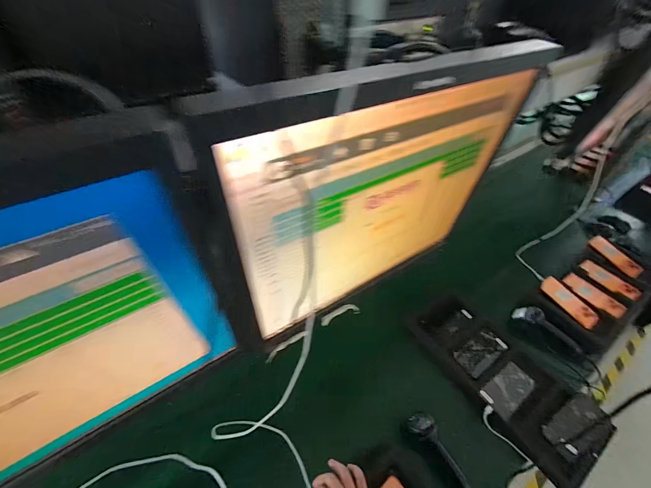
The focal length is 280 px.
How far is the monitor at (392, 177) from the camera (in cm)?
31.3
